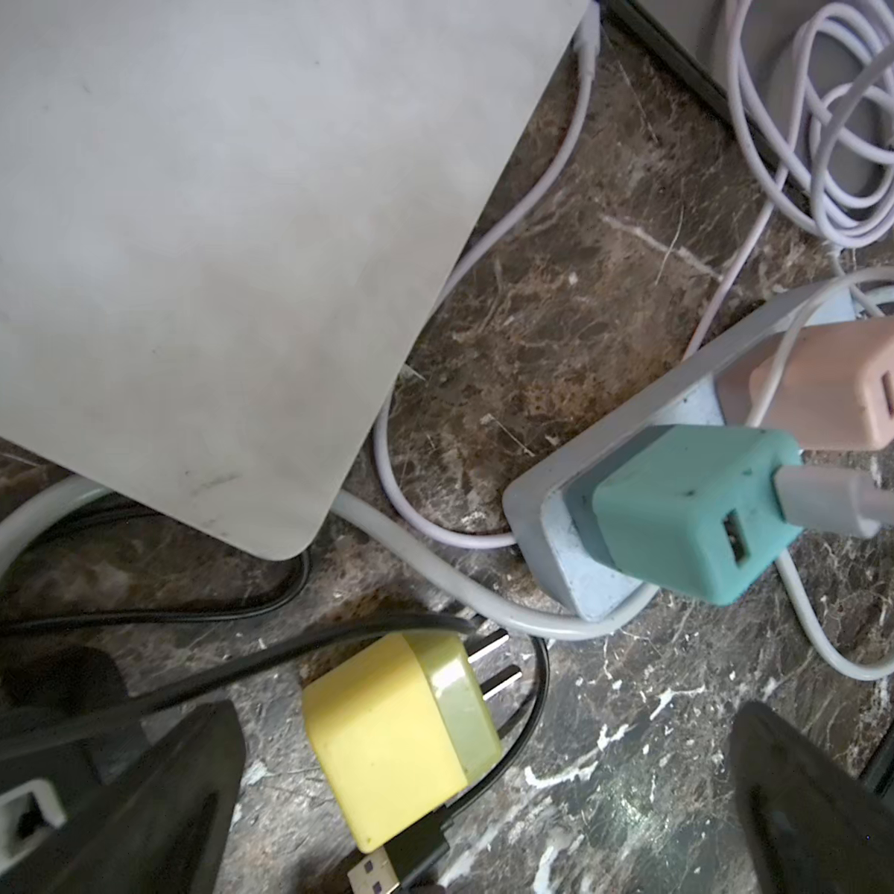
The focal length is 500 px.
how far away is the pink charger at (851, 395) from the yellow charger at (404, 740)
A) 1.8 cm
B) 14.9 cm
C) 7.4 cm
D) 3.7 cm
B

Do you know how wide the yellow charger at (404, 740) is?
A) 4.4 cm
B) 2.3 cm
A

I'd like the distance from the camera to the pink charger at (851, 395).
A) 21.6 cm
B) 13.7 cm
B

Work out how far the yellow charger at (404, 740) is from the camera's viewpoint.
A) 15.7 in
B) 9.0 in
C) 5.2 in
C

